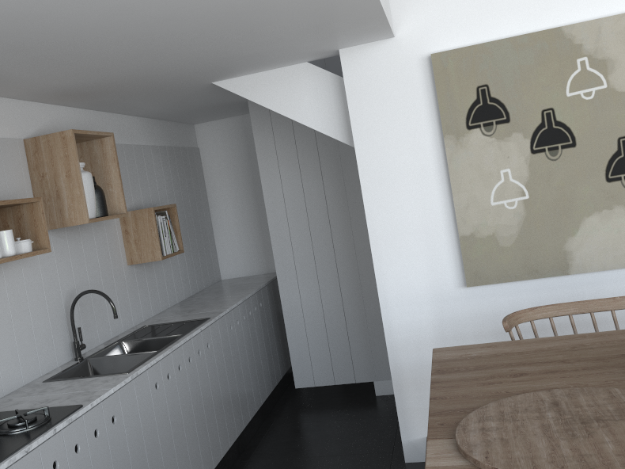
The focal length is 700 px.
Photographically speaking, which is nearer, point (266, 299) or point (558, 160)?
point (558, 160)

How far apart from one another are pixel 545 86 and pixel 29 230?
2.60 metres

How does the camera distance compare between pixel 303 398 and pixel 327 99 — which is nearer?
pixel 327 99

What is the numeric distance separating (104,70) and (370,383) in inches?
130

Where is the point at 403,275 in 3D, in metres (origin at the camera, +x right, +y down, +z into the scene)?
(0.49, 0.22, 3.84)

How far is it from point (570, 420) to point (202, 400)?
245cm

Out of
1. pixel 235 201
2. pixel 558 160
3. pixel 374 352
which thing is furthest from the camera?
pixel 235 201

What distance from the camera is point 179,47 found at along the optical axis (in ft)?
9.93

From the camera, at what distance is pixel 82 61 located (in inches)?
116

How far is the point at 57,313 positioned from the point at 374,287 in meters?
2.34

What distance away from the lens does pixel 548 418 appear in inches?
73.5

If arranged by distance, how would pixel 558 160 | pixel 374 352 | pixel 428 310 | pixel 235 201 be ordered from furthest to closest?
pixel 235 201 → pixel 374 352 → pixel 428 310 → pixel 558 160

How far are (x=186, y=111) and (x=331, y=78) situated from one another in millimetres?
1575

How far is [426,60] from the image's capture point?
3.70m

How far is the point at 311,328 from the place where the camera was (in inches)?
205

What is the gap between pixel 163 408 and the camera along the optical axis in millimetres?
3382

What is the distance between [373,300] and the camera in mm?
5107

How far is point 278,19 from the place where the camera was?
9.35 feet

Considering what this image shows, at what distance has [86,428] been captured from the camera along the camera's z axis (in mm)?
2681

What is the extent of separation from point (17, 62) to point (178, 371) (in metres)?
1.74

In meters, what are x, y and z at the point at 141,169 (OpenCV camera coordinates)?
(-1.21, -0.46, 4.86)

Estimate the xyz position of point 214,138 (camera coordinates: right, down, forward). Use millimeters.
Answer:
(-871, -847, 6095)

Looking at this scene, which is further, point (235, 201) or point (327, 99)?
point (235, 201)
